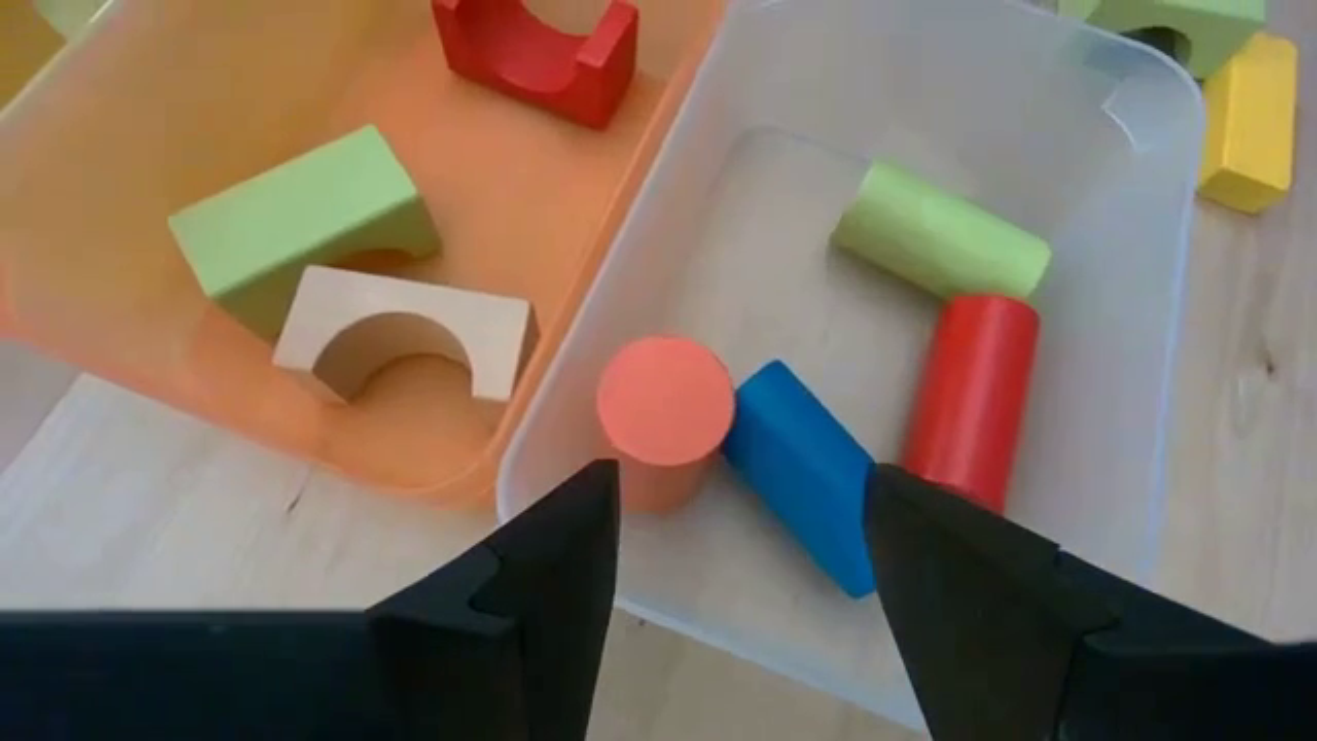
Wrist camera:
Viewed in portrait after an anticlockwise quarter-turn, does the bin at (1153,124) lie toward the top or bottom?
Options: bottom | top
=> top
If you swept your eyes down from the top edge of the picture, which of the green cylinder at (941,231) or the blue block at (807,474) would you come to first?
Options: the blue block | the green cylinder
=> the green cylinder
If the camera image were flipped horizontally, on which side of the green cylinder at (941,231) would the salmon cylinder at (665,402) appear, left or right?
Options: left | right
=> right
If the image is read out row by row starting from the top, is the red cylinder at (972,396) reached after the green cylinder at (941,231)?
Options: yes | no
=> yes
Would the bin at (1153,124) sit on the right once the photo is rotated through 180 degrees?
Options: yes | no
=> no
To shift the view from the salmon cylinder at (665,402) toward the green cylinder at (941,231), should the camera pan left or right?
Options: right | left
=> right
